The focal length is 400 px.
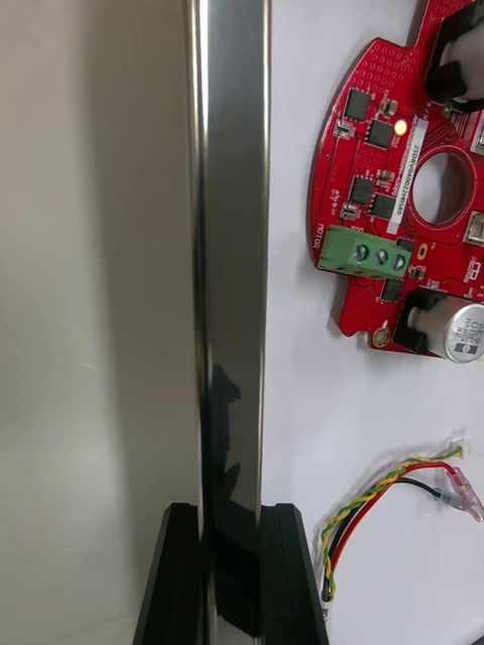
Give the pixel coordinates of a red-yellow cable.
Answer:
[379,490]

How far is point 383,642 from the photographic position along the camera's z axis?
8.43 inches

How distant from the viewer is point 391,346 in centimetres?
15.0
